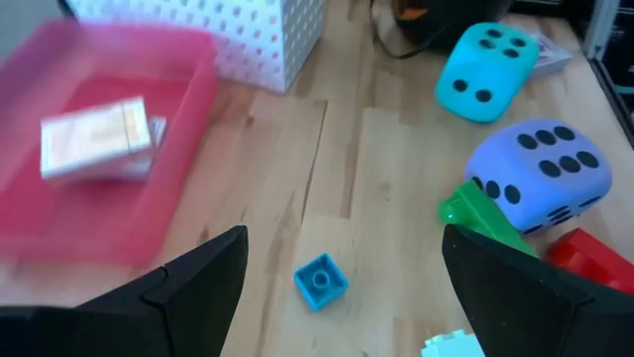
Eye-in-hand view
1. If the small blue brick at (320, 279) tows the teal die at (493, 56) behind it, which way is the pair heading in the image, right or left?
left
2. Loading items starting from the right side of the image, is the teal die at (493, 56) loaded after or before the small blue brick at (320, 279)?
before
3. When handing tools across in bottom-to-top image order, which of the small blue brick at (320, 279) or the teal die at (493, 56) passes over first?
the small blue brick
